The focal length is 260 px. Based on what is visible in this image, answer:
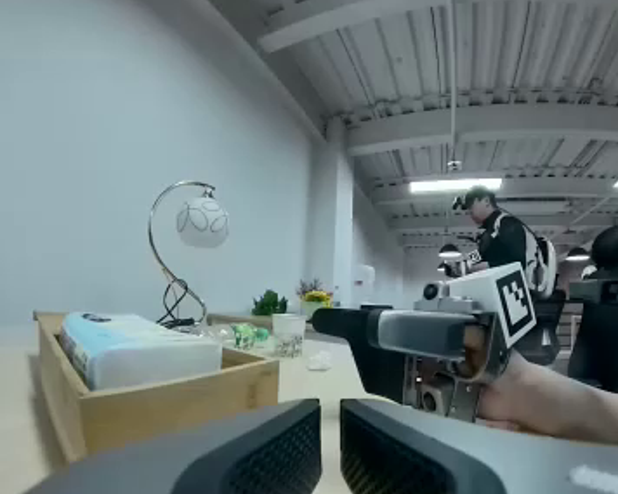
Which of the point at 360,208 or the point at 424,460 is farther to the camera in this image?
the point at 360,208

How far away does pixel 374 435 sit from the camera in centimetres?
7.2

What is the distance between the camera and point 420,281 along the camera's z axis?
4.629 meters

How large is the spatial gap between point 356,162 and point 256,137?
2.291 meters

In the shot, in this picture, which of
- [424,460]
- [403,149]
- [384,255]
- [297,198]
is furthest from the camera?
[384,255]

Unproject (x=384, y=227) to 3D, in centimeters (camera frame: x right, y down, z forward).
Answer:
(151.3, -40.0, 516.2)

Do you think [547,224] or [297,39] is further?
[547,224]

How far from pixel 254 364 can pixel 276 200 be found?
2131mm

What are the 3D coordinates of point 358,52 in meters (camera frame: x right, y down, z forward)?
(0.435, -1.824, 2.159)

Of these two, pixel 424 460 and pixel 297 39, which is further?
pixel 297 39

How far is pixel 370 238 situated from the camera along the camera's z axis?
4425 millimetres

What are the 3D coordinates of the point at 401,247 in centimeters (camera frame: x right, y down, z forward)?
(193.4, -2.0, 528.7)

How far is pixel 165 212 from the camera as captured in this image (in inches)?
49.90

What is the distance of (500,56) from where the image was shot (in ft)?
6.002

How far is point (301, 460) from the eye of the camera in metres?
0.078

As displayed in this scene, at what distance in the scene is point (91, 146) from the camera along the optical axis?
917 mm

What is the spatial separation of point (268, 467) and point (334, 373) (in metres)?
0.369

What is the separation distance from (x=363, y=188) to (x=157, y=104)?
3.605m

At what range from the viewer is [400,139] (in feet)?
9.532

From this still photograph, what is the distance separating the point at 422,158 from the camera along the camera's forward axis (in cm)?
363.9

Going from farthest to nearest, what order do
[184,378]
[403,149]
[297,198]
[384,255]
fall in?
[384,255]
[403,149]
[297,198]
[184,378]

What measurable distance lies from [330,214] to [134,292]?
2.053 metres

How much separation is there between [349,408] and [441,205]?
5.136 metres
